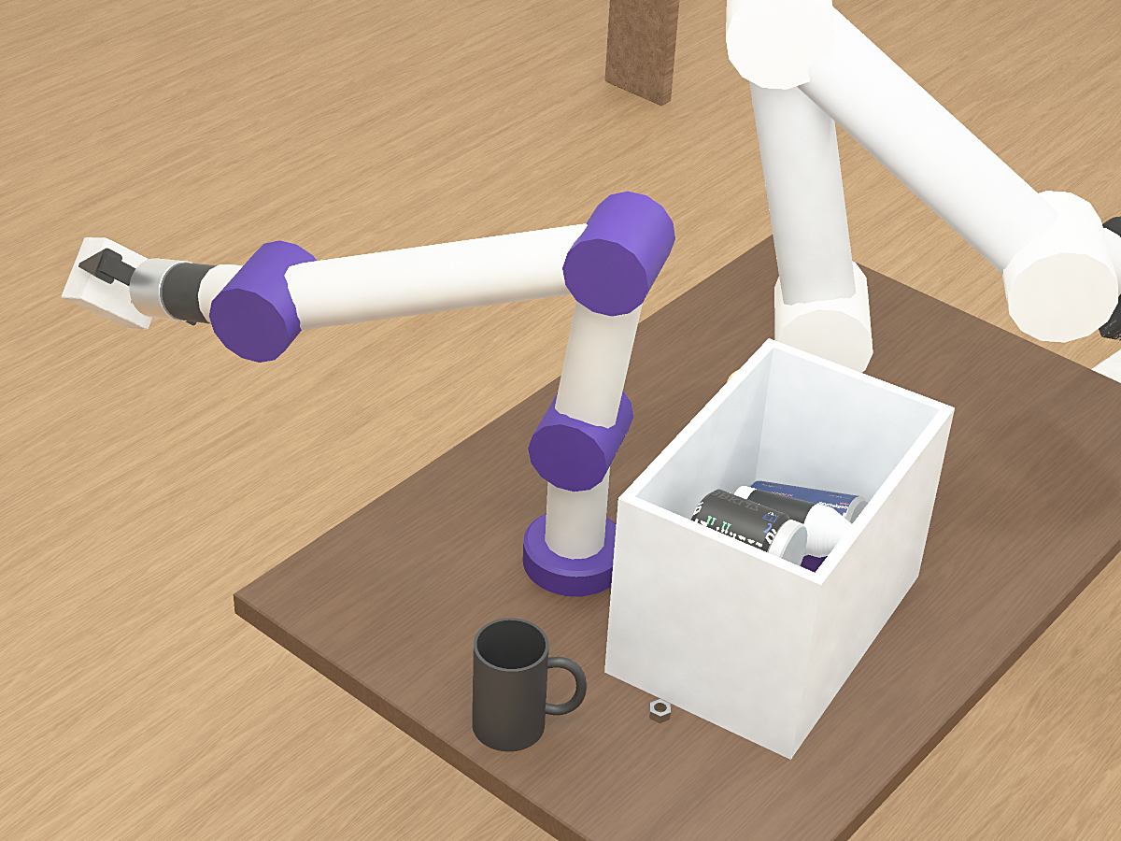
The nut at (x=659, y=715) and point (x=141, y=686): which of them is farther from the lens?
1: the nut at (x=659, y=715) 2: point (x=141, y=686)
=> 2: point (x=141, y=686)
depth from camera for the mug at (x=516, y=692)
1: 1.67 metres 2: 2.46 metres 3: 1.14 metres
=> 1: 1.67 metres
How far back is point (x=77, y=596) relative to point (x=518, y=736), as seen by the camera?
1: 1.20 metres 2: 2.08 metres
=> 1: 1.20 metres
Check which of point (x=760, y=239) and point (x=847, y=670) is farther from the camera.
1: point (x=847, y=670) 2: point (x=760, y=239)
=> 2: point (x=760, y=239)
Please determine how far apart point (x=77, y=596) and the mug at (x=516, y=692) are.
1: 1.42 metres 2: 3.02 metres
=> 1: 1.42 metres
